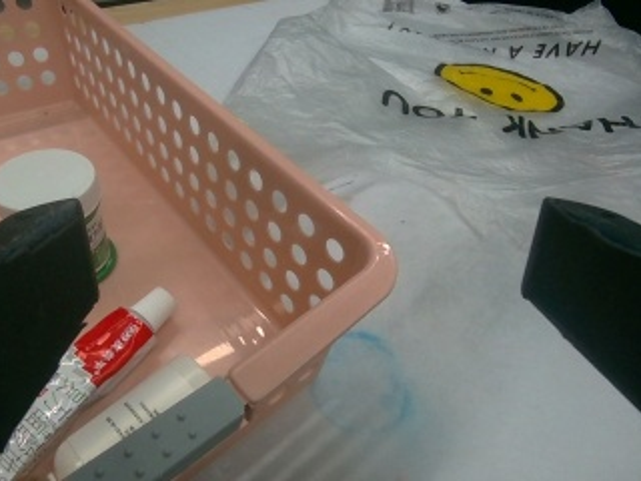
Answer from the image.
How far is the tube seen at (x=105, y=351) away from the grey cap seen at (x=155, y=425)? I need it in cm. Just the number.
8.8
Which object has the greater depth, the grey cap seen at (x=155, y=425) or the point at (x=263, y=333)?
point at (x=263, y=333)
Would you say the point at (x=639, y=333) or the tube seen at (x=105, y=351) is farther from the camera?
tube seen at (x=105, y=351)
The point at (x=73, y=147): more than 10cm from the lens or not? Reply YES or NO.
YES
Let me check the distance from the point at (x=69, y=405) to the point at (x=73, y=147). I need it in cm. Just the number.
18.1
